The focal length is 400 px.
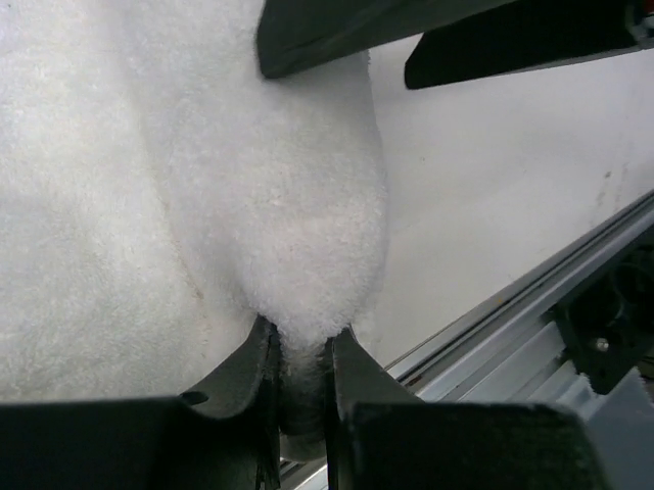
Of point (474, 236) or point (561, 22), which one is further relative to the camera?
point (474, 236)

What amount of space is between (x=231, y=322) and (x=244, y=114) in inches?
3.69

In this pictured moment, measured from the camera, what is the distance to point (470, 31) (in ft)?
0.50

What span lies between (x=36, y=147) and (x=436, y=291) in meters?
0.21

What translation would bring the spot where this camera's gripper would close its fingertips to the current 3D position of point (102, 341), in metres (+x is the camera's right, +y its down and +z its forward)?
(-0.087, 0.014, 0.014)

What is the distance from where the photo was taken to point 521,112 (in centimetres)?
28.6

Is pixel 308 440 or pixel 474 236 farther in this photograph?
pixel 474 236

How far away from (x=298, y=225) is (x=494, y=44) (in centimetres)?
10.4

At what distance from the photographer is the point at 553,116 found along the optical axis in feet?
0.99

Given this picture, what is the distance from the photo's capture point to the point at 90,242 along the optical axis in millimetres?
165

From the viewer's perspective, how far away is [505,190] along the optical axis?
268mm

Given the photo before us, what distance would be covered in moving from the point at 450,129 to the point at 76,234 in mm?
216

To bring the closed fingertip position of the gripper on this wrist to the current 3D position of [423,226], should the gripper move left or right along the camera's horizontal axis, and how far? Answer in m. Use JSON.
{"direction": "right", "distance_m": 0.061}

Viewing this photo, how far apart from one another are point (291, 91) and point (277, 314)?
0.07 metres

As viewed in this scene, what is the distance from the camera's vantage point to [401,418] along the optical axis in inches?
1.55

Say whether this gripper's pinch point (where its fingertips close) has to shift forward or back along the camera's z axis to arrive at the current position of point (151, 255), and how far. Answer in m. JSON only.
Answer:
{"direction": "forward", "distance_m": 0.026}

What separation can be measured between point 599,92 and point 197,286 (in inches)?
13.95

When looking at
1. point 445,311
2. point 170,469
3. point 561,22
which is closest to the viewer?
point 170,469

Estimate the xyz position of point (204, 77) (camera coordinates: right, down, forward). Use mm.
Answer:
(-41, -55, 126)

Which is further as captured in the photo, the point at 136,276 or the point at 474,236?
the point at 474,236

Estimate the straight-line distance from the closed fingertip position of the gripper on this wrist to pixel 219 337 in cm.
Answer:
5.3

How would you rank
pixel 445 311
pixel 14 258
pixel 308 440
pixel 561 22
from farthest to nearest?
pixel 445 311 > pixel 14 258 > pixel 561 22 > pixel 308 440

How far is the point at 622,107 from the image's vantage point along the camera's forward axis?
13.42 inches

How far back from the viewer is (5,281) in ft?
0.50

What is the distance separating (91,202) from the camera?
16.7cm

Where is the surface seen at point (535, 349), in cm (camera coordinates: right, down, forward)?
(13.2, 6.6, 25.8)

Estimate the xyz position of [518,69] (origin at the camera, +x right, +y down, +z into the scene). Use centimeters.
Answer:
(6.9, -6.6, 14.6)
